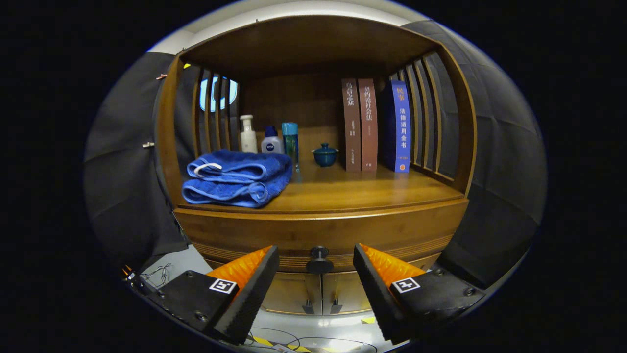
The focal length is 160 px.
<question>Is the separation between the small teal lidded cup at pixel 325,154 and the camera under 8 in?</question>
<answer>nope</answer>
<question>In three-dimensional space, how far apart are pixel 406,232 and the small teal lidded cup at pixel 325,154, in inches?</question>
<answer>11.3</answer>
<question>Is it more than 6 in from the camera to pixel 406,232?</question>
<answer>yep</answer>
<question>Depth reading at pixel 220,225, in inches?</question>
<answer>8.1</answer>
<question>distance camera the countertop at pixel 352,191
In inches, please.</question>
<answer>10.3</answer>
